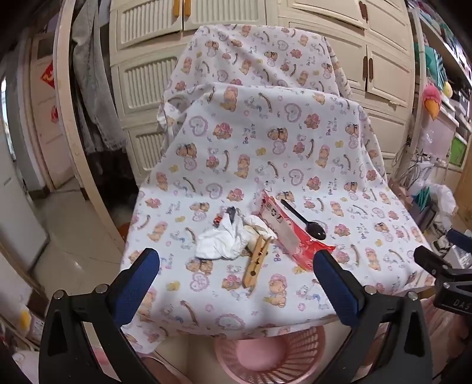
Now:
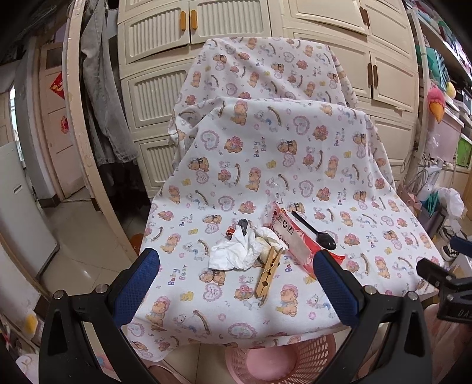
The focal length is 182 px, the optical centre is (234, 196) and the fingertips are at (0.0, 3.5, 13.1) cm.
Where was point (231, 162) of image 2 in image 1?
[220, 149]
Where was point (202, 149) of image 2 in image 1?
[190, 135]
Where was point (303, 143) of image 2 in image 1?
[293, 130]
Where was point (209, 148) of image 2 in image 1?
[197, 134]
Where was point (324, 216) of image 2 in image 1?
[314, 205]
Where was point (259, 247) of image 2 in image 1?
[247, 235]
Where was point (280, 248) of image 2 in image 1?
[268, 237]
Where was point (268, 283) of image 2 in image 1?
[256, 273]
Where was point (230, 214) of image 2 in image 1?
[218, 202]
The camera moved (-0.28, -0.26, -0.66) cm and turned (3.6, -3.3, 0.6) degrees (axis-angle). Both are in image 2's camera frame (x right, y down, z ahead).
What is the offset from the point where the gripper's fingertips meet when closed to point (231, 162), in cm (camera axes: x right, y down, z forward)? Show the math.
In image 1: (220, 149)
Lens distortion: small
Corrected for the turn = (220, 149) rotated by (-3.6, 3.3, -0.6) degrees = (230, 161)
Shift in x = 230 - 231 = -1 px, too small to triangulate
Estimated depth ≈ 33.1 cm
Right of the camera = (x - centre x) · depth / focal length = (231 - 234) · 33.1 / 182 = -0.5 cm
Down from the camera = (y - centre y) · depth / focal length = (162 - 196) · 33.1 / 182 = -6.2 cm
Offset = (right, down, depth) - fingertips = (-0.5, -6.2, 33.1) - (0.0, 3.5, 13.1) = (-0.5, -9.7, 20.0) cm
If I closed now, would that point be between the fingertips? no
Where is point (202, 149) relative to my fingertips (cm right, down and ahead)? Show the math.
In image 1: (190, 135)
Lens distortion: small
Corrected for the turn = (190, 135) rotated by (-3.6, 3.3, -0.6) degrees = (201, 149)
Shift in x = 201 - 202 = -1 px, too small to triangulate
Estimated depth ≈ 31.0 cm
Right of the camera ≈ -5.7 cm
Down from the camera ≈ -8.3 cm
Offset = (right, down, depth) - fingertips = (-5.7, -8.3, 31.0) - (0.0, 3.5, 13.1) = (-5.7, -11.8, 17.9) cm
If I closed now, would that point be between the fingertips? no
